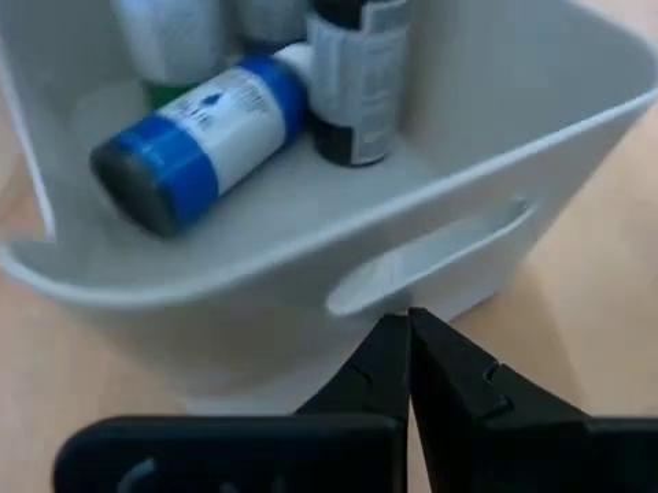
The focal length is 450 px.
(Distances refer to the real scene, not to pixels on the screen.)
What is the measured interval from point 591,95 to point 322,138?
10.0 cm

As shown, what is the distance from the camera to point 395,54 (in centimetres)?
15.7

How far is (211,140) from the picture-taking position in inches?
6.17

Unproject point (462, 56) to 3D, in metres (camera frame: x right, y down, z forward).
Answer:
(0.049, -0.069, 0.157)

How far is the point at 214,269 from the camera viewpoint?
0.155 m

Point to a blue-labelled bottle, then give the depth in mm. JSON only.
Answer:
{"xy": [191, 137], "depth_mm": 154}

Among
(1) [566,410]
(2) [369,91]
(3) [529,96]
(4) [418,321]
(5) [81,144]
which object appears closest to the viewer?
(1) [566,410]

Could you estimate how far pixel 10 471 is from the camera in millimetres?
117

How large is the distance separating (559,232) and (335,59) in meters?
0.109

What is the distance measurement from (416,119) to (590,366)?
0.116m

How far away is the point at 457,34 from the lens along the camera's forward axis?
15.6 centimetres

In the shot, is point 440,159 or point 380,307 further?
point 440,159

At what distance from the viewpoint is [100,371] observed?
0.436 feet

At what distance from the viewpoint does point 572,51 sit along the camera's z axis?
0.397 ft

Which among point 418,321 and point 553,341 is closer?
point 418,321

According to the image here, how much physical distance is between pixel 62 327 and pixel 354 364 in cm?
10.9

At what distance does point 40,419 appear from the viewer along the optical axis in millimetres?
124

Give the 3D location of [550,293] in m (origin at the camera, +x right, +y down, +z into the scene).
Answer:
(0.079, 0.017, 0.152)
